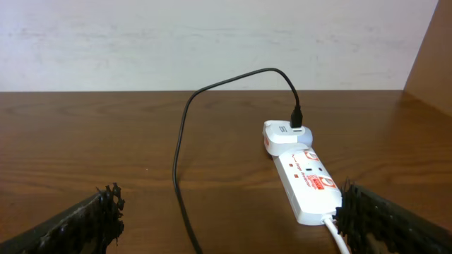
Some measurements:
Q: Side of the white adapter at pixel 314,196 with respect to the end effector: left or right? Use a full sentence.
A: To reach the white adapter at pixel 314,196, the hand has to go right.
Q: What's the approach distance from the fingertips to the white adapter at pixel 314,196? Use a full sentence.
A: Looking down the gripper's axis, the fingertips are behind the white adapter at pixel 314,196 by 14.7 cm.
